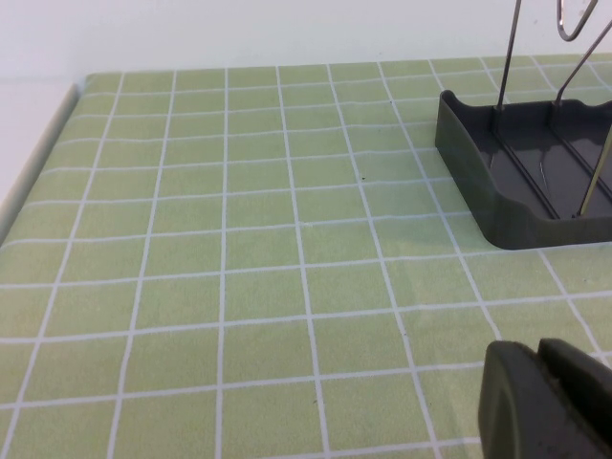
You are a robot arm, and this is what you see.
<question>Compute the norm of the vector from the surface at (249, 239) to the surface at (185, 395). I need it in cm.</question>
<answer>around 11.8cm</answer>
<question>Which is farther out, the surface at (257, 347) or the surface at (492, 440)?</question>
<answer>the surface at (257, 347)</answer>
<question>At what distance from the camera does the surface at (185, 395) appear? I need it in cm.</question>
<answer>around 28.4cm</answer>
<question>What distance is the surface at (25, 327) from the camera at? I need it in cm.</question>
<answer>around 31.9cm</answer>
